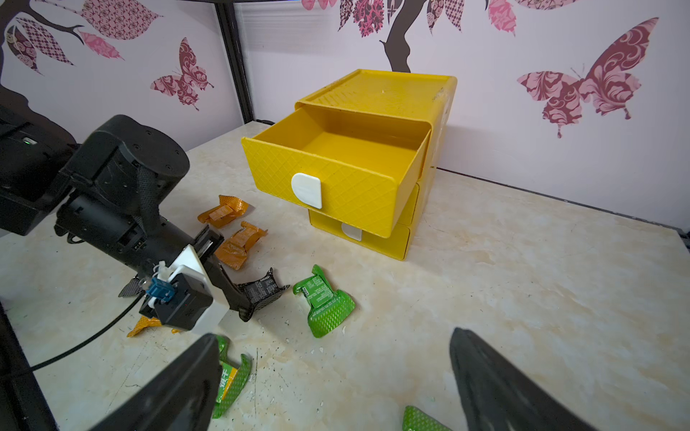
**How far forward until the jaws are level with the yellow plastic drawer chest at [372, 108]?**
Around 11 in forward.

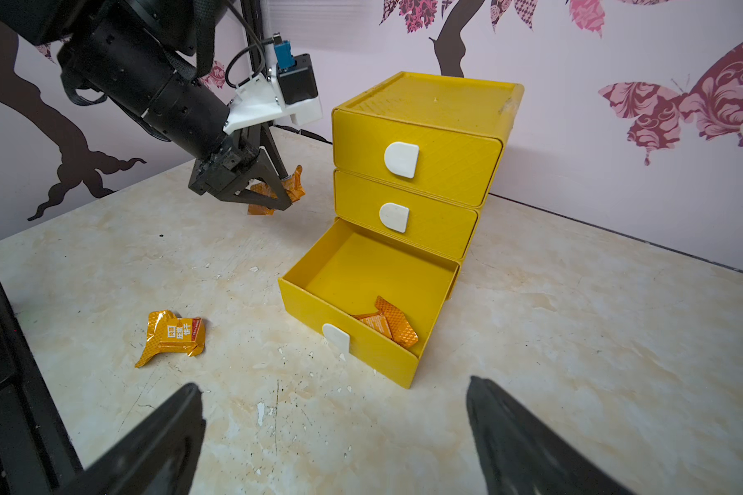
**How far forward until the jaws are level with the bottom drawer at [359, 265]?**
Around 13 in forward.

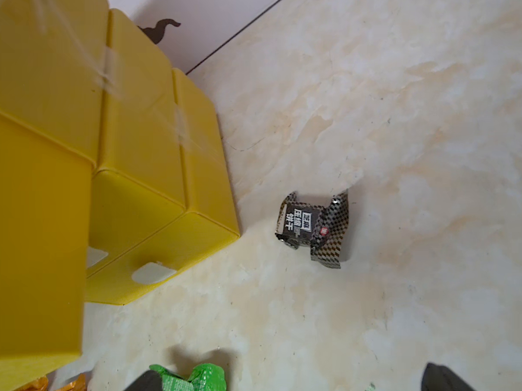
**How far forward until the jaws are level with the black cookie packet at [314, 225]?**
Around 6 in forward.

